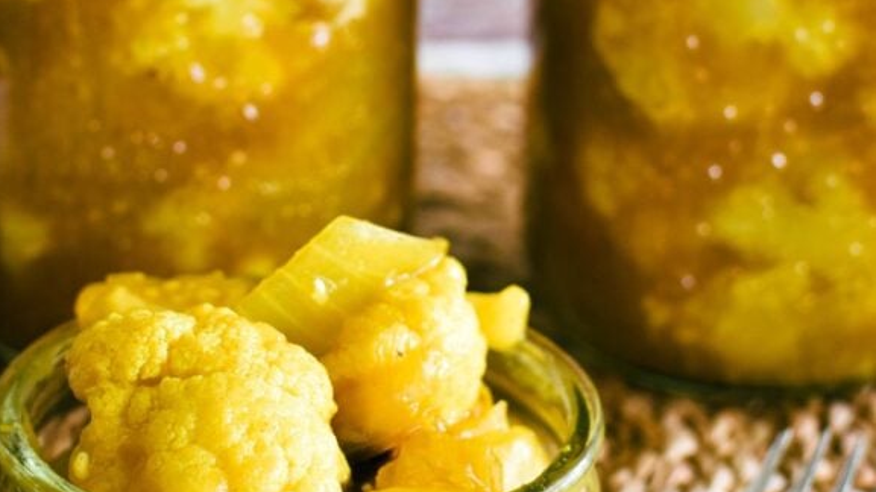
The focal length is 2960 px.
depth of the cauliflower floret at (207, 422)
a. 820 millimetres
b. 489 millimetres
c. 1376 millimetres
b.
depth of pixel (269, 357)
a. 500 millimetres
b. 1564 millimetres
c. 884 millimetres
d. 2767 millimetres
a.
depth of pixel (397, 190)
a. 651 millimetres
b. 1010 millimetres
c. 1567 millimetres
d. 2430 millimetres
a.
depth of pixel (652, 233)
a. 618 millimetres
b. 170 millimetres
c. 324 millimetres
a.
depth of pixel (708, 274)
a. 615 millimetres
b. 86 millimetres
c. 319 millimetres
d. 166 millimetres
a.
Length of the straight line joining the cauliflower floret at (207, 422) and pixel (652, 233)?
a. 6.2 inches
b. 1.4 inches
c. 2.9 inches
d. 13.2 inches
a.
